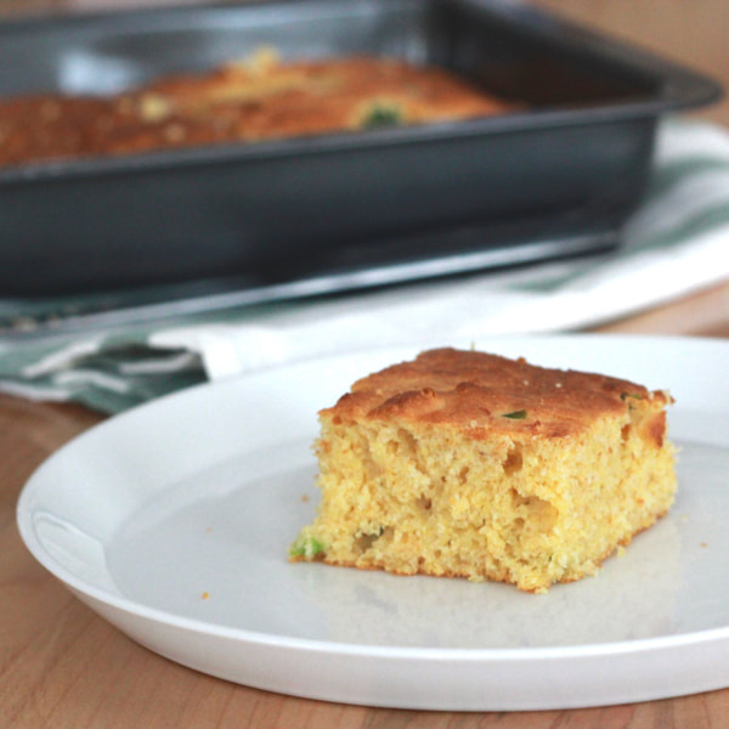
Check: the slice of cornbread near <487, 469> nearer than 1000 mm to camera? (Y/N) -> Y
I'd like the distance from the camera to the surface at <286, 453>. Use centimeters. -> 52.0 cm
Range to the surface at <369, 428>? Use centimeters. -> 45.5 cm
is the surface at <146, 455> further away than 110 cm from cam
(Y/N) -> N
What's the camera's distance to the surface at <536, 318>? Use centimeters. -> 60.3 cm
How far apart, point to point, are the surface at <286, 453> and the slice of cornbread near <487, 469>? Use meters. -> 0.092 m
